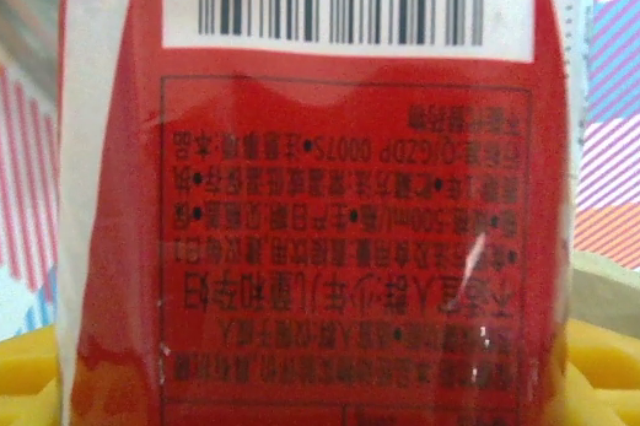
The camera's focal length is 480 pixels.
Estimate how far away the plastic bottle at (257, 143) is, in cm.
5.5
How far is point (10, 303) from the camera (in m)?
0.234
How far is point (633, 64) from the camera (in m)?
0.276
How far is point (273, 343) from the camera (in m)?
0.053
